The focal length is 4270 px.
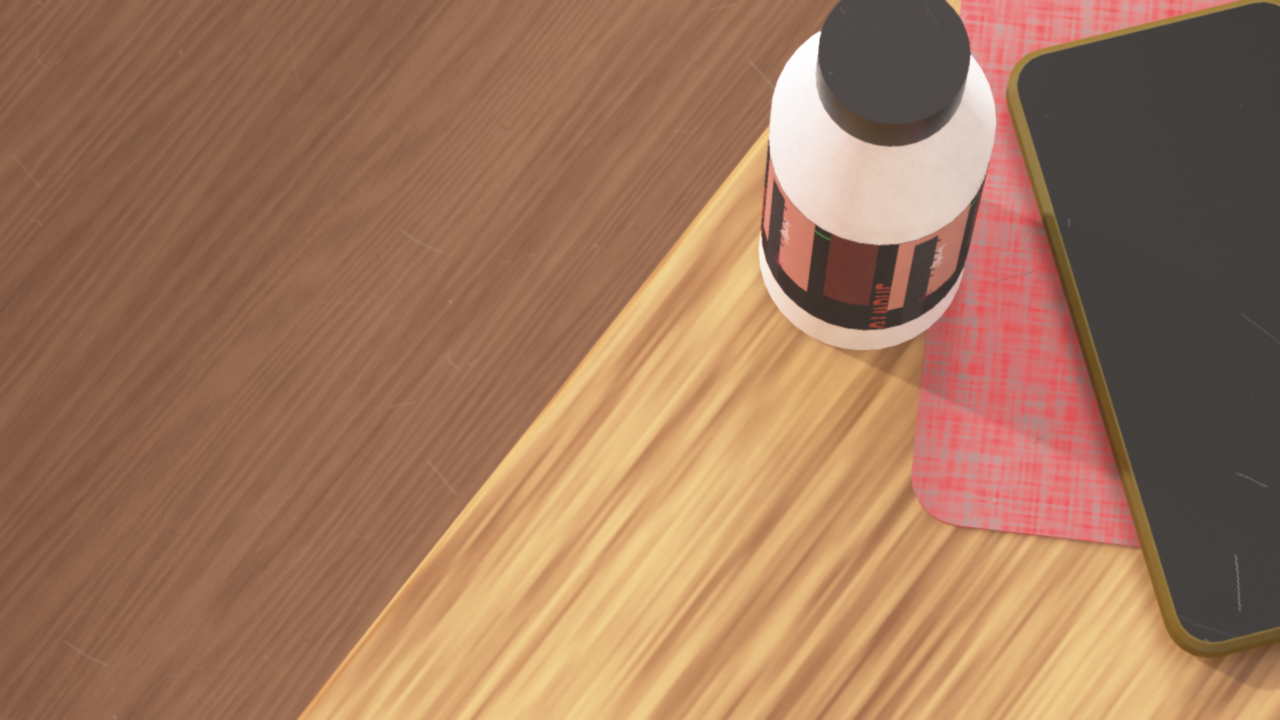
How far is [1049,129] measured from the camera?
95.5 centimetres

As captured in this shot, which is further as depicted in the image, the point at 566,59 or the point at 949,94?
the point at 566,59

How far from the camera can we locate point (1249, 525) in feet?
3.044

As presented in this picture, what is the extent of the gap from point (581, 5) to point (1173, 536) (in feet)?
2.605

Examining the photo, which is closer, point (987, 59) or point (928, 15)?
point (928, 15)

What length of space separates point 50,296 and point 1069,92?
76.8cm

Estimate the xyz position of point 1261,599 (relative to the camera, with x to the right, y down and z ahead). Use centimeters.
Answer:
(13.4, 5.2, 92.3)

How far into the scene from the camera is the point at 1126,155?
3.126 ft

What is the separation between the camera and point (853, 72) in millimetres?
835

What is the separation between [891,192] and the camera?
0.858 m

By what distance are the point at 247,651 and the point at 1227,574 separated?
0.743 m

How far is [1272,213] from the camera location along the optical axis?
3.113ft

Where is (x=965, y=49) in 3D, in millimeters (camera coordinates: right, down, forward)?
(64, -61, 837)

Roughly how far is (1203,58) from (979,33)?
2.01 inches

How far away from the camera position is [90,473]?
163.2cm

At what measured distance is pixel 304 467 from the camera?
1.633 m

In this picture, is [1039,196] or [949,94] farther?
[1039,196]
